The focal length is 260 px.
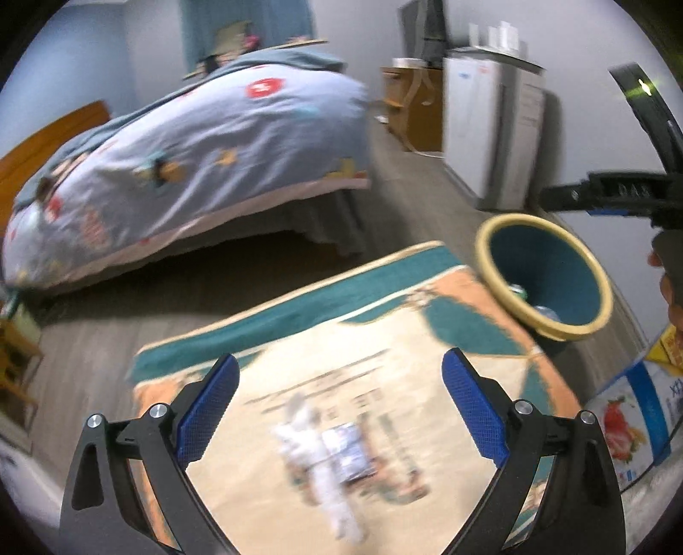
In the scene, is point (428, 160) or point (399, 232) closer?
point (399, 232)

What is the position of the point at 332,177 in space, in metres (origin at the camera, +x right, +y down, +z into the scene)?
(-0.017, -0.185, 0.440)

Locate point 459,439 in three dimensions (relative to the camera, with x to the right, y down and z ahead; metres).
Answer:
(0.116, 0.155, 0.208)

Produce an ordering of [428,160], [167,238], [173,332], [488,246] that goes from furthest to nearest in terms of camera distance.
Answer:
[428,160] → [173,332] → [167,238] → [488,246]

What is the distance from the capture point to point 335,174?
436mm

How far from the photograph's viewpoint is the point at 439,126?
117.2 centimetres

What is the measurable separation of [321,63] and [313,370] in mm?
708

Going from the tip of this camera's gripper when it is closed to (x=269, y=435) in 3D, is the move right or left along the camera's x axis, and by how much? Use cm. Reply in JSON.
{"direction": "left", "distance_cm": 7.5}

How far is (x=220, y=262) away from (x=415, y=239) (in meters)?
0.628

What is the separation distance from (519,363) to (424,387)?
12.2cm

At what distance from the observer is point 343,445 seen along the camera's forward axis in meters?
0.212

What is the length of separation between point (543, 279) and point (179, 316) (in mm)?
922

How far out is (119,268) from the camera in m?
0.640

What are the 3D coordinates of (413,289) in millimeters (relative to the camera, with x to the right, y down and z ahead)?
(95, 9, 342)

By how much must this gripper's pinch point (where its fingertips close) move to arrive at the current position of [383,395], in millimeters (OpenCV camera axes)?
(43, 84, 123)

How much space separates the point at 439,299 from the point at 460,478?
0.726 ft

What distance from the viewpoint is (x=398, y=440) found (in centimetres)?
21.9

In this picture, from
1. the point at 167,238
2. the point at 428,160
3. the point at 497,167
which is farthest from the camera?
the point at 428,160

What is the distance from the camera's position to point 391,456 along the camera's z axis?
0.209 meters

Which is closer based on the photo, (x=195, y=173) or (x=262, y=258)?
(x=195, y=173)

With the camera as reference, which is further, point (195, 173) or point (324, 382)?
point (195, 173)

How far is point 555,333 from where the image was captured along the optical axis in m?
0.236

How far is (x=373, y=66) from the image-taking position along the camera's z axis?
2.113m

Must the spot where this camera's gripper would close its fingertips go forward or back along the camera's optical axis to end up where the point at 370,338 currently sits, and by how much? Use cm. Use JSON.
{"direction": "forward", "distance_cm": 17.2}

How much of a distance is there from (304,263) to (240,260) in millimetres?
217

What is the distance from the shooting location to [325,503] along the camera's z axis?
17.2 centimetres

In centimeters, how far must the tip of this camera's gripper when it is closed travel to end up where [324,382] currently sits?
16.1
